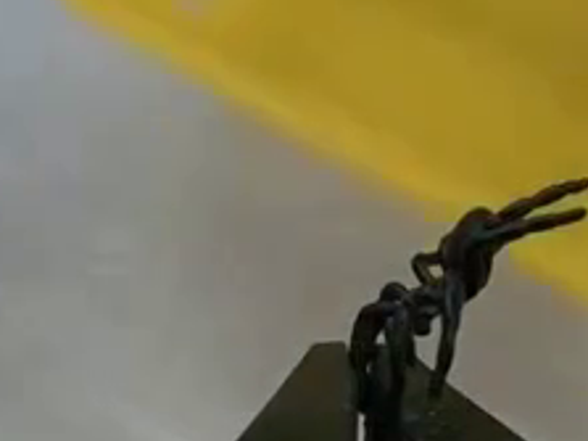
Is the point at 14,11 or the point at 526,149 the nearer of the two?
the point at 526,149

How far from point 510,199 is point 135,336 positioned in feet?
0.350

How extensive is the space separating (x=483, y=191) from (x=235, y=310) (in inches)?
2.84

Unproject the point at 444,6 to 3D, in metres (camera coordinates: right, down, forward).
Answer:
(0.039, -0.055, 0.224)

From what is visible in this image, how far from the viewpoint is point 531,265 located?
0.537ft

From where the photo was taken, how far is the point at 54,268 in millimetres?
246

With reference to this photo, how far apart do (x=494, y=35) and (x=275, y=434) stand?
165mm

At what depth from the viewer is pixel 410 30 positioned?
0.225 metres

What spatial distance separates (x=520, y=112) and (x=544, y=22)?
2.3cm

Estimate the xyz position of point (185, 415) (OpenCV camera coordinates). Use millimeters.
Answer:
(-29, 53, 232)

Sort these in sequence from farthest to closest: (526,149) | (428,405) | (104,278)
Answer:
1. (104,278)
2. (526,149)
3. (428,405)

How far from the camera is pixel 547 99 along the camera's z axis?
0.707ft

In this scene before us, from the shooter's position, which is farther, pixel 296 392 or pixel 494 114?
pixel 494 114

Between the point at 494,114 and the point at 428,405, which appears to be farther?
the point at 494,114

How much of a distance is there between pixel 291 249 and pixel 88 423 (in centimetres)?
7.5

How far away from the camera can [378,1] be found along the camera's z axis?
228 mm

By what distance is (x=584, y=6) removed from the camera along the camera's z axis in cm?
21.6

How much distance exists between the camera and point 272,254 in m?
0.232

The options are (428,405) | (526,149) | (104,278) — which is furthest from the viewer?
(104,278)

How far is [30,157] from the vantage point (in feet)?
0.825

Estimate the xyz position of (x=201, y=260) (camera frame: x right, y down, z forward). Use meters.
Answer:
(-0.025, 0.011, 0.236)

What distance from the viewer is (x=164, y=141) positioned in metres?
0.242

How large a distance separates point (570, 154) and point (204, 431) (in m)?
0.118
